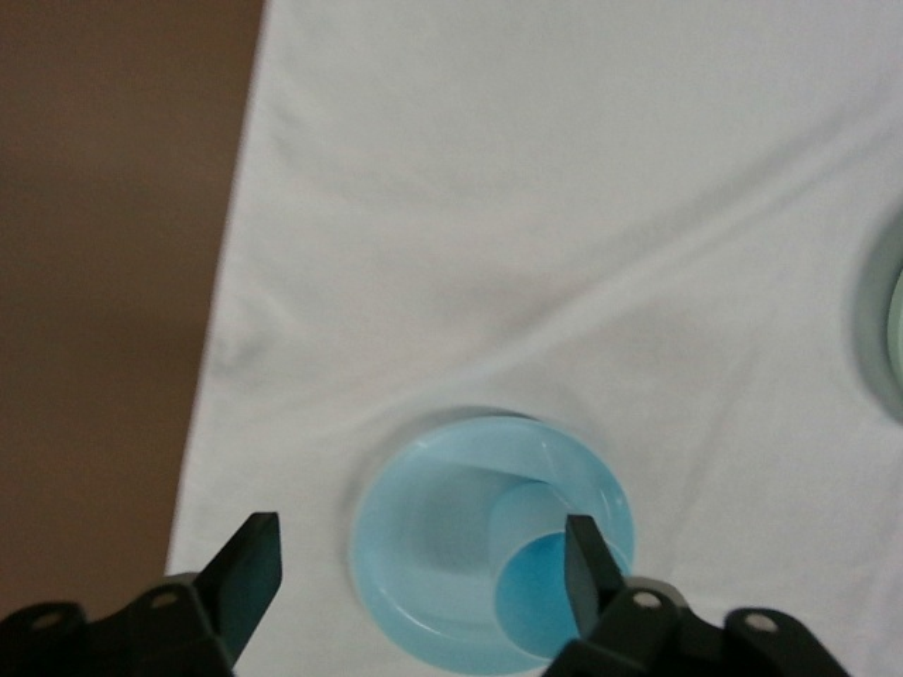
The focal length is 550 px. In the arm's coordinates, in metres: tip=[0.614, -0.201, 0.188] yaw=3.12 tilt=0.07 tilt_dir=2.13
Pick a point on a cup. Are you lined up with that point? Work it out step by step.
Cup: at (543, 598)
Spot straight below the gripper: (428, 399)
Gap right in the image ~ 0.068 m
Gap up in the image ~ -0.118 m
Image right, in the arm's axes = (cos(yaw), sin(yaw)) = (cos(3.12), sin(3.12)) = (-1.000, 0.022)
Image up, in the arm's axes = (-sin(yaw), cos(yaw)) = (-0.022, -1.000)
Move = gap right * image right + gap up * image up = 0.068 * (-1.000, 0.022) + (-0.118) * (-0.022, -1.000) = (-0.065, 0.119) m
Goal = tip + move = (0.614, -0.201) + (-0.065, 0.119) = (0.549, -0.082) m
Distance to move = sqrt((-0.065)**2 + 0.119**2) = 0.136 m
Lined up (within 0.02 m)? 0.136 >= 0.02, so no
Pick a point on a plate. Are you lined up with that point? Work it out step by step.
Plate: at (423, 563)
Spot straight below the gripper: (428, 399)
Gap right in the image ~ -0.007 m
Gap up in the image ~ -0.111 m
Image right, in the arm's axes = (cos(yaw), sin(yaw)) = (cos(3.12), sin(3.12)) = (-1.000, 0.022)
Image up, in the arm's axes = (-sin(yaw), cos(yaw)) = (-0.022, -1.000)
Move = gap right * image right + gap up * image up = -0.007 * (-1.000, 0.022) + (-0.111) * (-0.022, -1.000) = (0.009, 0.111) m
Goal = tip + move = (0.614, -0.201) + (0.009, 0.111) = (0.623, -0.090) m
Distance to move = sqrt(0.009**2 + 0.111**2) = 0.111 m
Lined up (within 0.02 m)? 0.111 >= 0.02, so no
